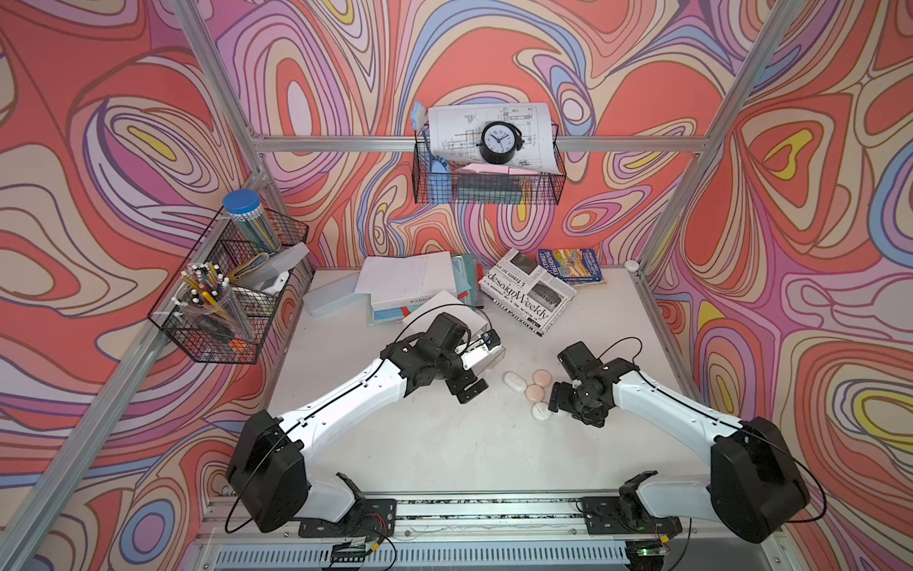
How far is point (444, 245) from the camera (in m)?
1.20
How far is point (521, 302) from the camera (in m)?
1.05
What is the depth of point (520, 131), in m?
0.85
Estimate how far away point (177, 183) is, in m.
0.69
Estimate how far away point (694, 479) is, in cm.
54.3
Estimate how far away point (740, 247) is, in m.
0.83
